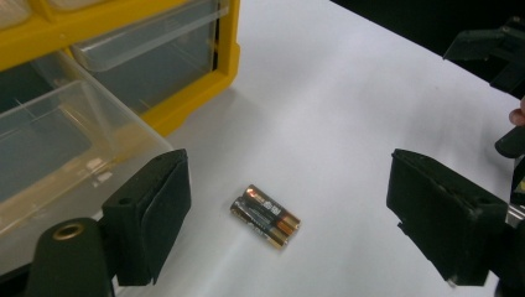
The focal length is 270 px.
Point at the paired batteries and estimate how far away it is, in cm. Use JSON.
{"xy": [266, 214], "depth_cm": 20.6}
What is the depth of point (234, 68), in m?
0.267
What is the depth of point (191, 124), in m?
0.255
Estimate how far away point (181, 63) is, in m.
0.223
